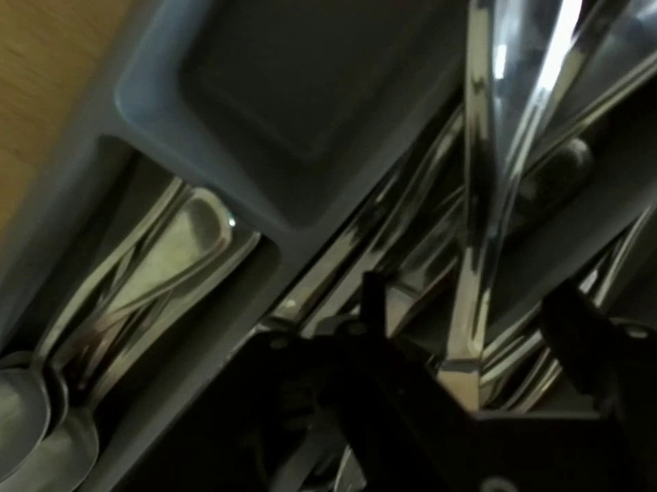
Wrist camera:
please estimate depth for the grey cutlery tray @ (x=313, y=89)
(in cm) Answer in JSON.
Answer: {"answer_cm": 16.6}
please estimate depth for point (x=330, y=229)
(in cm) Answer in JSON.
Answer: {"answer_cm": 14.4}
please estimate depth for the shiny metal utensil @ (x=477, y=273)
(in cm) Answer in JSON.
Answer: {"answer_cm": 14.6}
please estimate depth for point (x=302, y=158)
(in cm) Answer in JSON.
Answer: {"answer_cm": 17.4}
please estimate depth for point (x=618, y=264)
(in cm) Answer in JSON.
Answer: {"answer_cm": 17.5}
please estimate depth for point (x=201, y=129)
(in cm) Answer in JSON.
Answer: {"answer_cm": 15.0}
